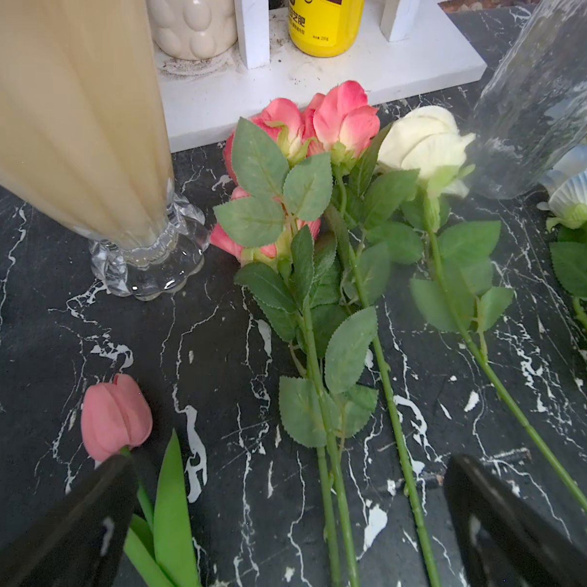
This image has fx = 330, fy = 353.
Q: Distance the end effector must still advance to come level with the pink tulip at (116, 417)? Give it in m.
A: 0.073 metres.
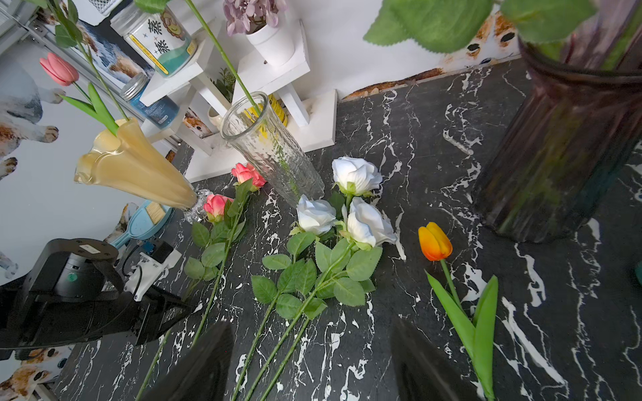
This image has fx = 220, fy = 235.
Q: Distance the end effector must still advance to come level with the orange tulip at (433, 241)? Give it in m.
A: 0.167 metres.
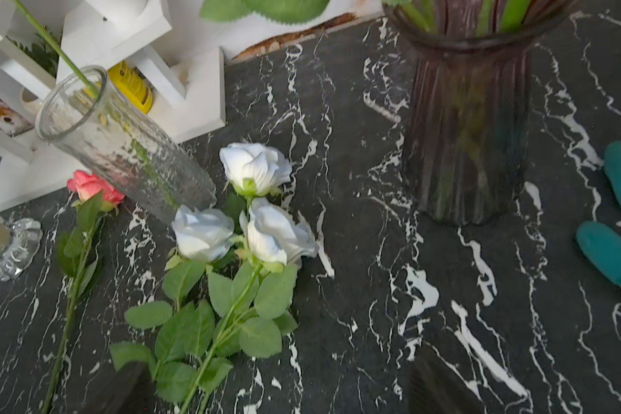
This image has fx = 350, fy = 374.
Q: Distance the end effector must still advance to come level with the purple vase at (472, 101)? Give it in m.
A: 0.151 metres.
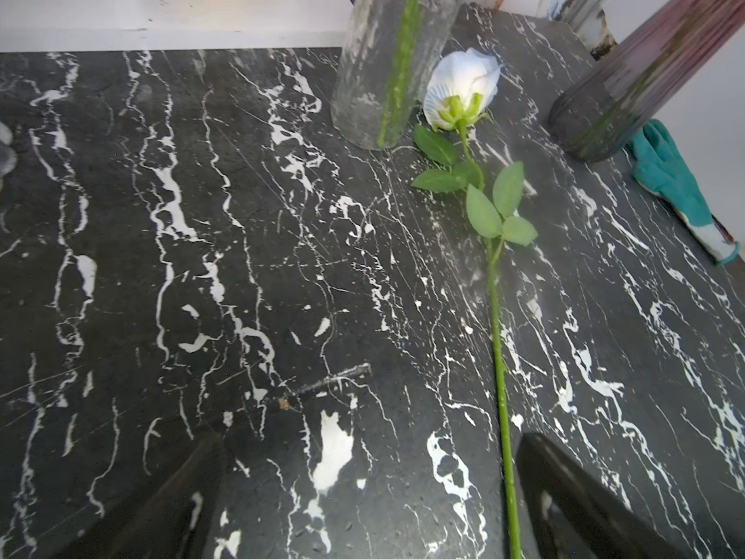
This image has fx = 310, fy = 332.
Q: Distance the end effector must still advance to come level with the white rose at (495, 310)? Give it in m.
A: 0.167 metres.
